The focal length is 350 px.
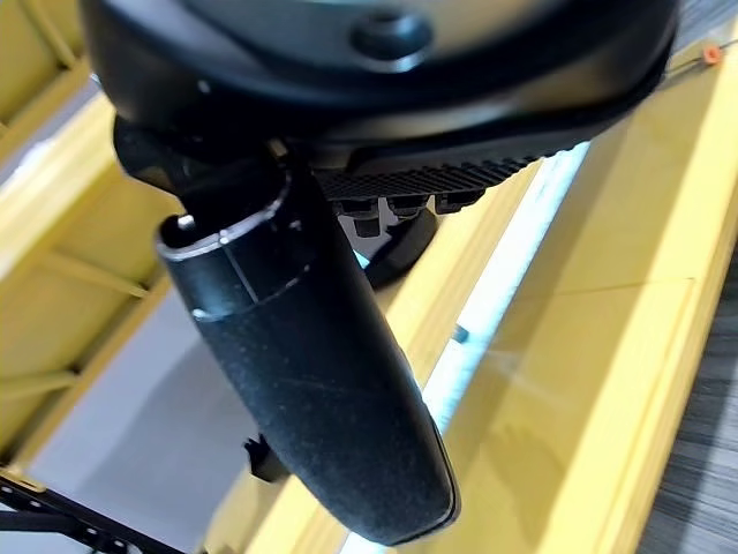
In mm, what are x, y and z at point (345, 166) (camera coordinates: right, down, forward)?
(-4, -21, 62)

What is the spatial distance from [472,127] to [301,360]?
50 mm

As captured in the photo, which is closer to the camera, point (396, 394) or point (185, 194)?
point (185, 194)

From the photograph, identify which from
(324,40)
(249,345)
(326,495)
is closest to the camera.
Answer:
(324,40)

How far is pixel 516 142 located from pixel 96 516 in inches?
35.85

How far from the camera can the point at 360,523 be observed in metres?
0.092

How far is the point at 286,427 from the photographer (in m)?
0.073

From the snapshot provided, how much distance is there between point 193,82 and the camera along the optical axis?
0.149 feet

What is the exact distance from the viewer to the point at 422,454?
3.49 inches

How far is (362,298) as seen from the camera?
0.073 meters

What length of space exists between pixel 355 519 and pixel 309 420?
0.039 meters

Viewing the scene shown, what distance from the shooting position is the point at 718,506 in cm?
50.5

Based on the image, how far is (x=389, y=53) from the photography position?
44 mm

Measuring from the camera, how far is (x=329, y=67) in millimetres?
45

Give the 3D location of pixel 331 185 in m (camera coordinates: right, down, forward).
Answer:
(-0.007, -0.021, 0.072)

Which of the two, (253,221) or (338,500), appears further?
(338,500)

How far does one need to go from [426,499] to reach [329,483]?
0.100 ft

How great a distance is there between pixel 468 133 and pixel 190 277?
51 millimetres

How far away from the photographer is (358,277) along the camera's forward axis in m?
0.072

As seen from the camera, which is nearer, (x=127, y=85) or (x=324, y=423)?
(x=127, y=85)

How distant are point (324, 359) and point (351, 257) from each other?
2.1cm

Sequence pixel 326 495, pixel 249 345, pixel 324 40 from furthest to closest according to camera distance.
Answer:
pixel 326 495
pixel 249 345
pixel 324 40

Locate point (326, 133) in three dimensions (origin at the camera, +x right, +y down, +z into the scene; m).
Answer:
(-0.006, -0.023, 0.052)
